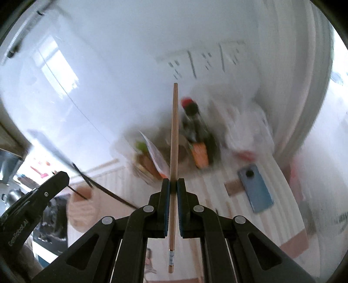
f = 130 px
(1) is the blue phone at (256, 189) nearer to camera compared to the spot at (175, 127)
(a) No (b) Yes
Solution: (a)
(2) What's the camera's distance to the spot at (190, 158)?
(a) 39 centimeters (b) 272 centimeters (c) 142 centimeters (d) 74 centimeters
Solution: (a)
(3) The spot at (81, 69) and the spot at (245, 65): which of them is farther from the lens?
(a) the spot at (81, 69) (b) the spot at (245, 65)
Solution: (b)
